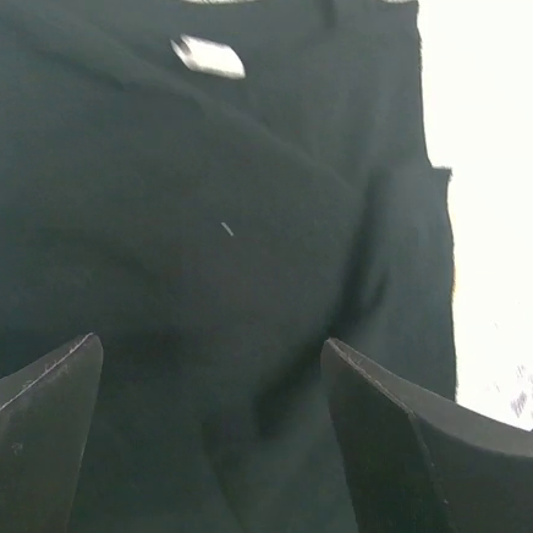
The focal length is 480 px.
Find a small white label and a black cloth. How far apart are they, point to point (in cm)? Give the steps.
Small white label: at (201, 54), depth ≈ 21.2 cm
Black cloth: at (216, 224), depth ≈ 21.2 cm
Difference across the image ≈ 7.6 cm
Depth difference = 21.2 - 21.2 = 0.0 cm
Distance = √(difference across the image² + depth difference²) = √(7.6² + 0.0²) = 7.6 cm
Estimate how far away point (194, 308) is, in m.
0.207
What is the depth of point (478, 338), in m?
0.291
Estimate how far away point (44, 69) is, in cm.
18.4
